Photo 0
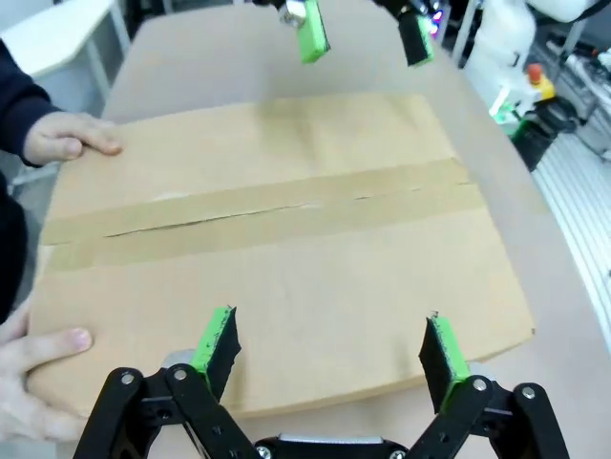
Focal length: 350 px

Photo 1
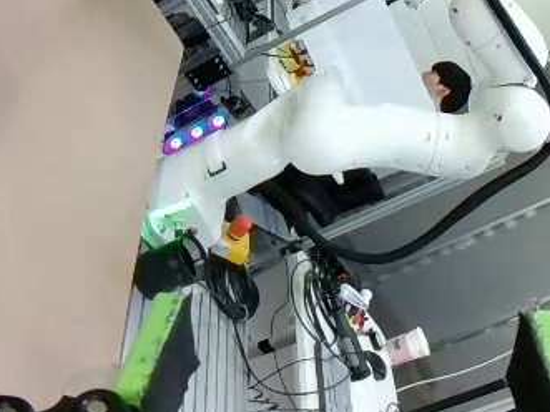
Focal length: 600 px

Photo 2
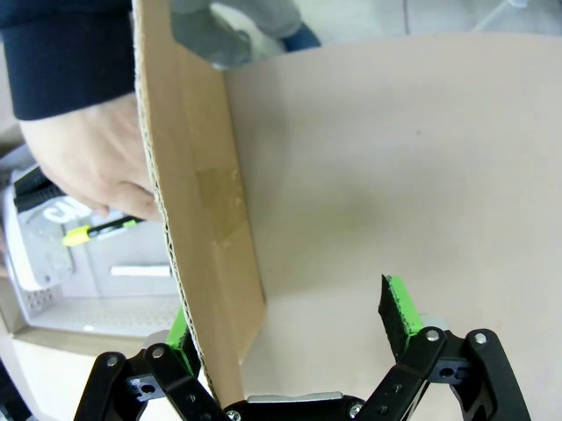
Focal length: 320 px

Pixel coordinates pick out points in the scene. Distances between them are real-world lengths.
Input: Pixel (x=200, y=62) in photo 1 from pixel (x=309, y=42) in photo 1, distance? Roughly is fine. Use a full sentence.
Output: Pixel (x=200, y=62) in photo 1 and pixel (x=309, y=42) in photo 1 sit about 15 inches from each other.
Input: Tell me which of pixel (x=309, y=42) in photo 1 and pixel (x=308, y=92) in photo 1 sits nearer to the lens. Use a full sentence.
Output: Of pixel (x=309, y=42) in photo 1 and pixel (x=308, y=92) in photo 1, the shallower in depth is pixel (x=308, y=92) in photo 1.
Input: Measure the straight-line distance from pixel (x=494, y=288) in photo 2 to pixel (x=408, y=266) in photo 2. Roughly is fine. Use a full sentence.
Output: In the real scene, pixel (x=494, y=288) in photo 2 and pixel (x=408, y=266) in photo 2 are separated by 4 inches, point to point.
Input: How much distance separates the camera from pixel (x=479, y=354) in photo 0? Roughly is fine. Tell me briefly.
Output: The depth at pixel (x=479, y=354) in photo 0 is 8 inches.
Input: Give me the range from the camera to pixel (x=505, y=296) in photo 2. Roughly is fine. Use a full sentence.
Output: Pixel (x=505, y=296) in photo 2 lies at roughly 11 inches from the camera.
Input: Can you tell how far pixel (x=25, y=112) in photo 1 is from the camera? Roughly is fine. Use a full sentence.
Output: From where the picture was taken, pixel (x=25, y=112) in photo 1 is about 26 inches away.
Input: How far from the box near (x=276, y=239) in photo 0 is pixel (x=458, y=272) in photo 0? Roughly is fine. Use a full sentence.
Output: The actual distance between pixel (x=458, y=272) in photo 0 and the box near (x=276, y=239) in photo 0 is close to 5 inches.
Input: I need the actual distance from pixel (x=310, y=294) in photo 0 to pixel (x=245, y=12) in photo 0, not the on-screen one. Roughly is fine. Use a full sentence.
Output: Pixel (x=245, y=12) in photo 0 lies at a distance from pixel (x=310, y=294) in photo 0 of about 26 inches.
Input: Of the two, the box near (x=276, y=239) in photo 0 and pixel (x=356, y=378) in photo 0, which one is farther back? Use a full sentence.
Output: As for the box near (x=276, y=239) in photo 0 and pixel (x=356, y=378) in photo 0, the farther away is the box near (x=276, y=239) in photo 0.
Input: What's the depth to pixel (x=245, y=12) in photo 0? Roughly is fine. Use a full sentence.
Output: The camera is separated from pixel (x=245, y=12) in photo 0 by 24 inches.
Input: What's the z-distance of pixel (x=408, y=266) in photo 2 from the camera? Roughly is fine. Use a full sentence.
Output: Pixel (x=408, y=266) in photo 2 lies at roughly 12 inches from the camera.
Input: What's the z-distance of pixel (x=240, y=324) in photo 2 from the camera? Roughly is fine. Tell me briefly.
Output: The depth at pixel (x=240, y=324) in photo 2 is 10 inches.
